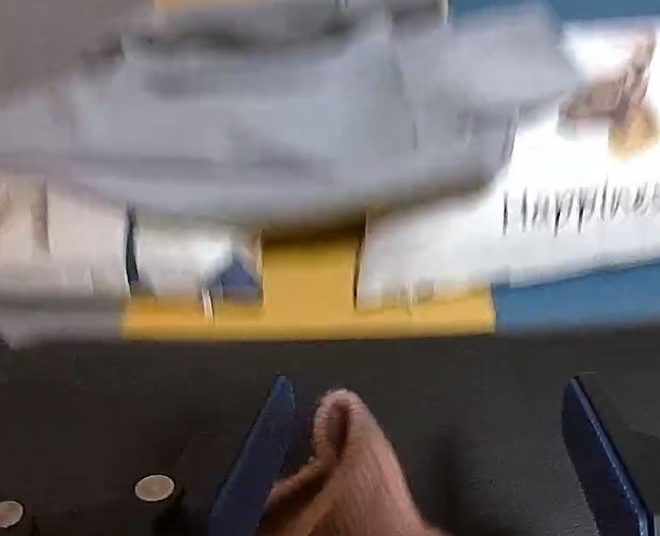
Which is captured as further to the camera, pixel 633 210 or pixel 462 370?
pixel 633 210

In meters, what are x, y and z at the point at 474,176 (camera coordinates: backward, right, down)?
(-0.416, 0.114, -0.073)

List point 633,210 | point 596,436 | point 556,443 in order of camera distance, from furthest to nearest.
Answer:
point 633,210
point 556,443
point 596,436

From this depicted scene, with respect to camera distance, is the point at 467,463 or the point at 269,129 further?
the point at 269,129

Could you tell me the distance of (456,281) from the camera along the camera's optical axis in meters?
0.48

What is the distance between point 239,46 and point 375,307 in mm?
316

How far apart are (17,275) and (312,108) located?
36.9 centimetres

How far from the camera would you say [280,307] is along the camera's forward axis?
0.52 m

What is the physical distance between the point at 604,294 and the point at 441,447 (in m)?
0.31

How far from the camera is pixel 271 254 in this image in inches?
21.92

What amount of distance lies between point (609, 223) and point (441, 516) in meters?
0.34

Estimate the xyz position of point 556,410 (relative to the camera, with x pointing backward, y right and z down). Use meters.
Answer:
(-0.219, 0.098, 0.065)

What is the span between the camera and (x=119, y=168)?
20.91 inches

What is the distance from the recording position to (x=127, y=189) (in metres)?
0.52

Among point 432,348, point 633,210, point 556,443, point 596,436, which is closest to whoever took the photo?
point 596,436

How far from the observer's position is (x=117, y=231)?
0.52m

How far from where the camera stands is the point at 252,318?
1.691 ft

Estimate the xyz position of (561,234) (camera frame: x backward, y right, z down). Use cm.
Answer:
(-44.5, 20.2, -2.8)

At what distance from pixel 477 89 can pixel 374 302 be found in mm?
218

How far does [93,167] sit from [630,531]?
0.58 m

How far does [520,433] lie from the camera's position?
0.22 m

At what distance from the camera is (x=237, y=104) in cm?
53.6

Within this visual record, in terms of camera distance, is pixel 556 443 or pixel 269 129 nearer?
pixel 556 443
